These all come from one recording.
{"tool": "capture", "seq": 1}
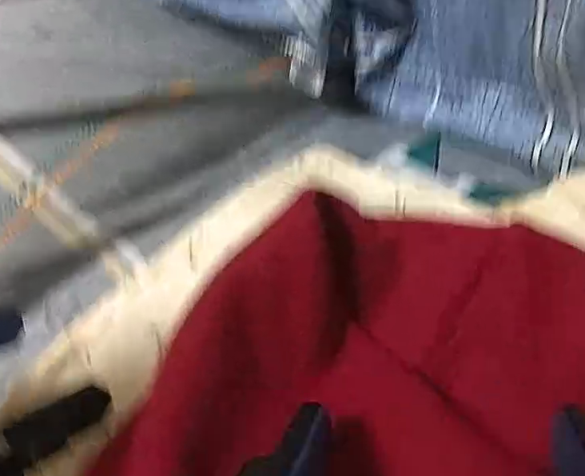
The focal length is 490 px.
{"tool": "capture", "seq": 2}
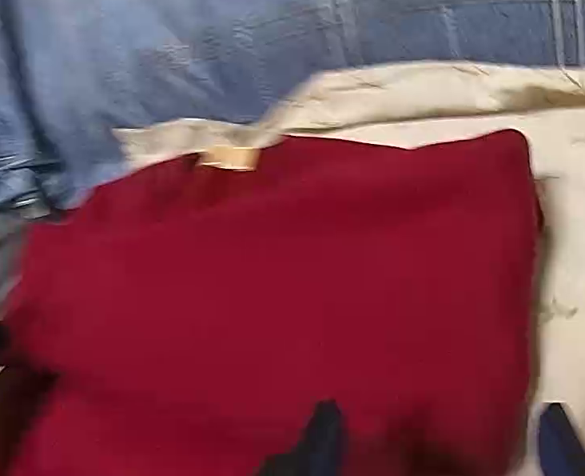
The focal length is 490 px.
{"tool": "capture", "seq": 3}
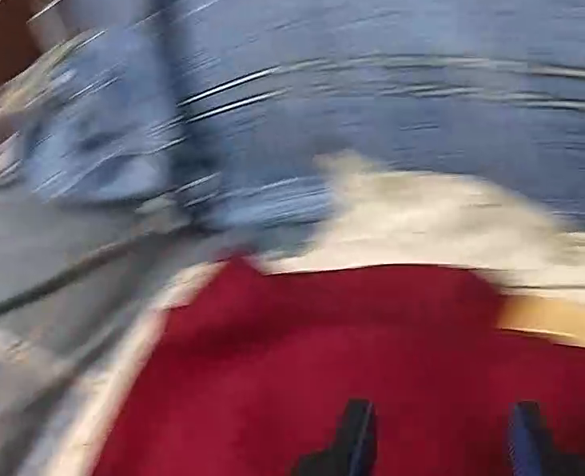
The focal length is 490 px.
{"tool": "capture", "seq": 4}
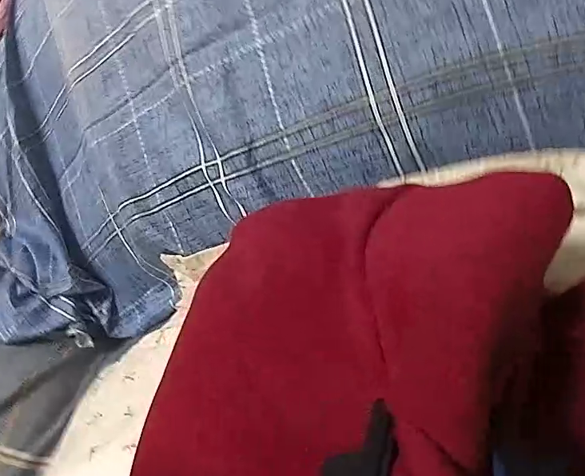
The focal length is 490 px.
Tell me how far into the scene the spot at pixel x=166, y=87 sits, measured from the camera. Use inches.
The depth of the spot at pixel x=166, y=87 is 15.4 in.
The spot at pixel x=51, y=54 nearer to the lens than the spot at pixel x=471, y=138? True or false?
False
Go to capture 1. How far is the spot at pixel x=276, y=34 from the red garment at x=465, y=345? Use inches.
The estimated distance from the red garment at x=465, y=345 to the spot at pixel x=276, y=34 is 8.5 in.
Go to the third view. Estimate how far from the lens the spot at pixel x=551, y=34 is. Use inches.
The spot at pixel x=551, y=34 is at a depth of 7.6 in.
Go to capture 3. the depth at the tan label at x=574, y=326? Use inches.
From the lens, the tan label at x=574, y=326 is about 7.0 in away.
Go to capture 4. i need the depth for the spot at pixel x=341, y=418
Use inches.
The depth of the spot at pixel x=341, y=418 is 5.7 in.
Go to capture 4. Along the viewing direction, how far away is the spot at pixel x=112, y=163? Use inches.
Looking through the camera, the spot at pixel x=112, y=163 is about 17.8 in away.
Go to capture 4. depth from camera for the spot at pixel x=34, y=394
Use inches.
The distance from the camera to the spot at pixel x=34, y=394 is 18.8 in.
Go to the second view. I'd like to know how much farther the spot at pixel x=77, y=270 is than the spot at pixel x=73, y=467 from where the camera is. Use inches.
From the camera, the spot at pixel x=77, y=270 is more distant than the spot at pixel x=73, y=467 by 4.7 in.
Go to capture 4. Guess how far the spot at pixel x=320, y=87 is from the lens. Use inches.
From where the picture was taken, the spot at pixel x=320, y=87 is about 12.5 in away.
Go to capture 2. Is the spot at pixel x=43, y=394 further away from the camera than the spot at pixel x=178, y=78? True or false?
False
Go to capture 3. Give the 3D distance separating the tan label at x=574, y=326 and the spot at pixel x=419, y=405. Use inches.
Measured in 3D, the distance from the tan label at x=574, y=326 to the spot at pixel x=419, y=405 is 2.9 in.
